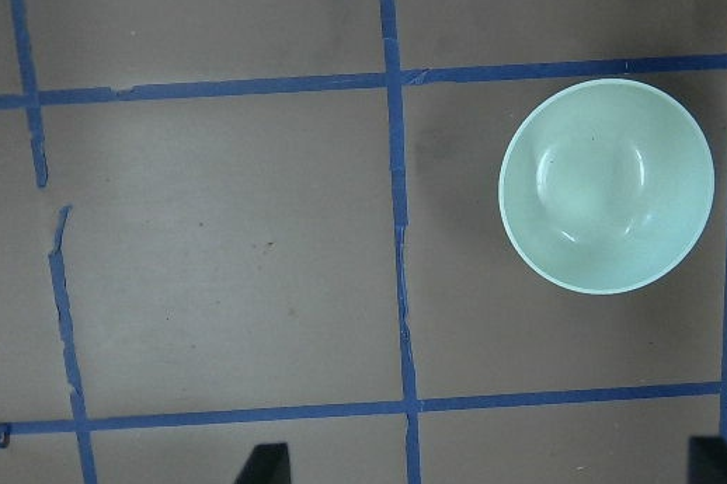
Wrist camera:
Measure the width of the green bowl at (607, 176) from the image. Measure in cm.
13.5
